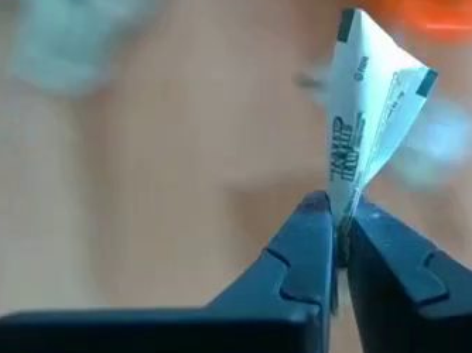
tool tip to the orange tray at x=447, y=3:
3 inches
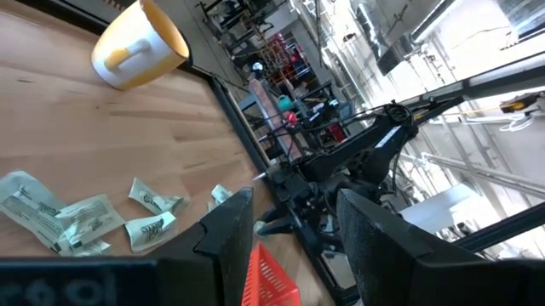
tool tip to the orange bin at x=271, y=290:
14 inches
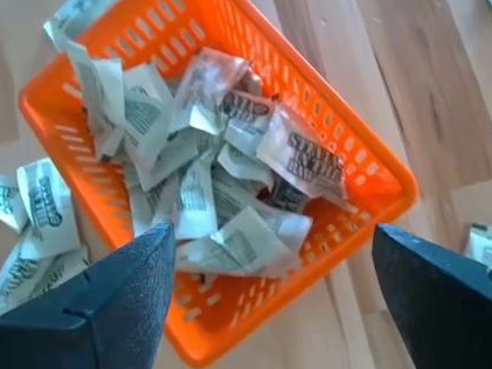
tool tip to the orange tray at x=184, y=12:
5 inches
